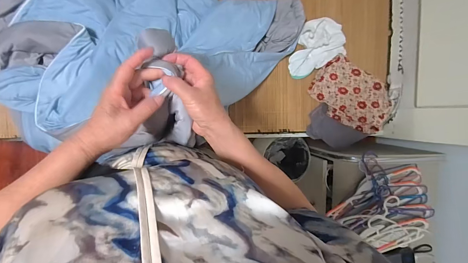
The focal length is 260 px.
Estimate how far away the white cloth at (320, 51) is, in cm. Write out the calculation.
Edges: (307, 21), (307, 76)
Physical size ~ 19.4 cm
Size in the image = 76 - 21 = 55 px
Depth = focal length * physical size / size in the image = 260 * 19.4 / 55 = 91.7 cm
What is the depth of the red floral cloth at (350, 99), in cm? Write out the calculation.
Edges: (316, 72), (386, 121)
Physical size ~ 30.5 cm
Size in the image = sqrt((386 - 316)**2 + (121 - 72)**2) = 85 px
Depth = focal length * physical size / size in the image = 260 * 30.5 / 85 = 93.3 cm
